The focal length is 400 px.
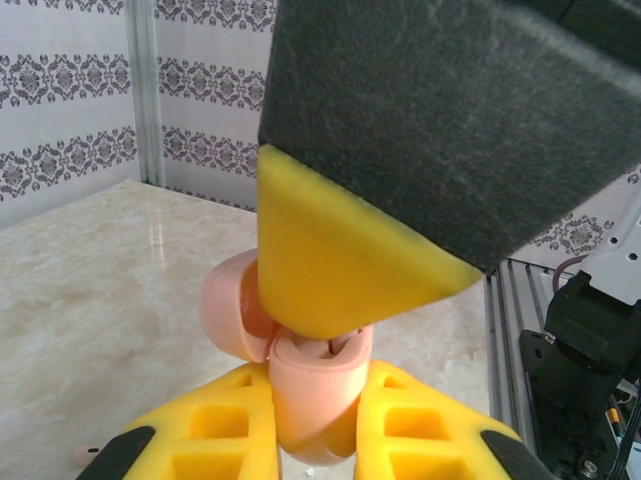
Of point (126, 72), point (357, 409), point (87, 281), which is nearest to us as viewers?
point (357, 409)

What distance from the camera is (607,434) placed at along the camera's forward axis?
37.0 centimetres

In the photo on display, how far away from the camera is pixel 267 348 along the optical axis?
84 mm

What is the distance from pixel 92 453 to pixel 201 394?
0.965 feet

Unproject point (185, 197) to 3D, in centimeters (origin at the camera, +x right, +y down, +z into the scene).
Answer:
(-24.9, -8.9, 76.5)

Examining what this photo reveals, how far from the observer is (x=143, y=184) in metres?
0.803

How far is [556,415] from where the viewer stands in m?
0.384

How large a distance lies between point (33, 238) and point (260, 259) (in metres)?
0.652

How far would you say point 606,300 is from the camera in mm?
331

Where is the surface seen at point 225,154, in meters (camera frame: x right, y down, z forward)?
(-0.178, -0.180, 0.800)

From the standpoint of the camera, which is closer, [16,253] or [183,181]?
[16,253]

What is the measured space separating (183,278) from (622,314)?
0.481 metres

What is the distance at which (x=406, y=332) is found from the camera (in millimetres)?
486

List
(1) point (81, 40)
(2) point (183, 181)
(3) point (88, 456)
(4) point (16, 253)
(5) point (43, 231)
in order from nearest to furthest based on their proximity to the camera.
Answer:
(3) point (88, 456), (4) point (16, 253), (5) point (43, 231), (1) point (81, 40), (2) point (183, 181)

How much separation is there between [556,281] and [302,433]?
0.426m

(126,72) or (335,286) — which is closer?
(335,286)

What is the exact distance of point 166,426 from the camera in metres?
0.067

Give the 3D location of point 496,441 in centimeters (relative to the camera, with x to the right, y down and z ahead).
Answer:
(3.0, 3.3, 6.5)

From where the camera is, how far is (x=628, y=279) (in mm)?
316

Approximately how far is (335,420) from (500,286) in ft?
1.988

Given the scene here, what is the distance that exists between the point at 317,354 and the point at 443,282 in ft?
0.120

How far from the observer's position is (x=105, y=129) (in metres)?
0.741

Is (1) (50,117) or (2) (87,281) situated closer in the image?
(2) (87,281)
